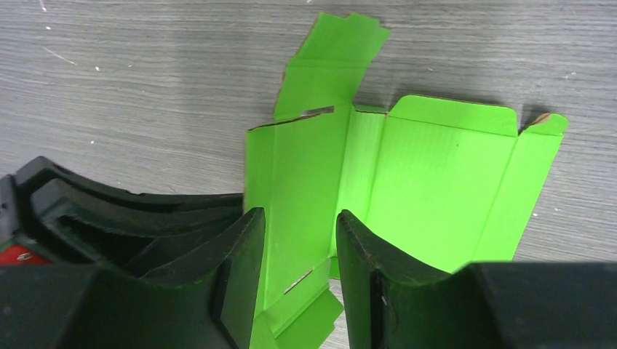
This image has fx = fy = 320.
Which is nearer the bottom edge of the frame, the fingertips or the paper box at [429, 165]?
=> the fingertips
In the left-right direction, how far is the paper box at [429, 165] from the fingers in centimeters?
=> right 8.6
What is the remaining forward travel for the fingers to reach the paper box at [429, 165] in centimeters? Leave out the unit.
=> 5.7
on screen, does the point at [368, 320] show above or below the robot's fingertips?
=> below
